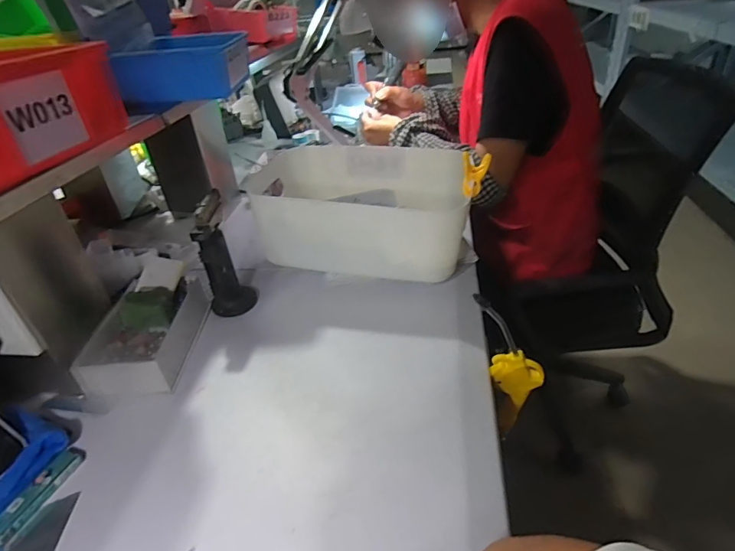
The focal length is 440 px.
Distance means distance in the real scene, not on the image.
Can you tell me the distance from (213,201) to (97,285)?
6.80 inches

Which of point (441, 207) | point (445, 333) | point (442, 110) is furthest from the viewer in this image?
point (442, 110)

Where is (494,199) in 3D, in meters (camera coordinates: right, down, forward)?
(0.223, -0.134, 0.774)

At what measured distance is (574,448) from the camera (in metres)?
1.17

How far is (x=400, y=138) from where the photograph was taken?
904 millimetres

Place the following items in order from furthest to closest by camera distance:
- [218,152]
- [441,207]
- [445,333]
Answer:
1. [218,152]
2. [441,207]
3. [445,333]

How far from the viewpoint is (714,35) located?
1682mm

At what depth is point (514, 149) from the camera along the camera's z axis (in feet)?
2.55

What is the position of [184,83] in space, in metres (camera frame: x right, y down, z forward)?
(-0.244, -0.257, 0.590)

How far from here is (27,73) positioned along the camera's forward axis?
37.1 cm

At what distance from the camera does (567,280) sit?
893 millimetres

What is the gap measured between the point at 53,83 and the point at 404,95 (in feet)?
2.52

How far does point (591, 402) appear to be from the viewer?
1.32m

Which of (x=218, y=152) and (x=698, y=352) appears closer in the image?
(x=218, y=152)

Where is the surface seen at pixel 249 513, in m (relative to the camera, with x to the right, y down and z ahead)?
(-0.097, 0.196, 0.363)

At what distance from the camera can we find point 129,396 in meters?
0.47

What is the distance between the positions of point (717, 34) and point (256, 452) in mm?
2192

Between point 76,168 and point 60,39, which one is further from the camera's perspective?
point 60,39

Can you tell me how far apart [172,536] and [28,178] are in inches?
12.58

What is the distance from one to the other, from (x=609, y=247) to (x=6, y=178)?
1.27 m

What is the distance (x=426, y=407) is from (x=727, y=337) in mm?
1458

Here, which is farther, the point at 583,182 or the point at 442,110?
the point at 442,110

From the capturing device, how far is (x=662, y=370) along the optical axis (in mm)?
1413
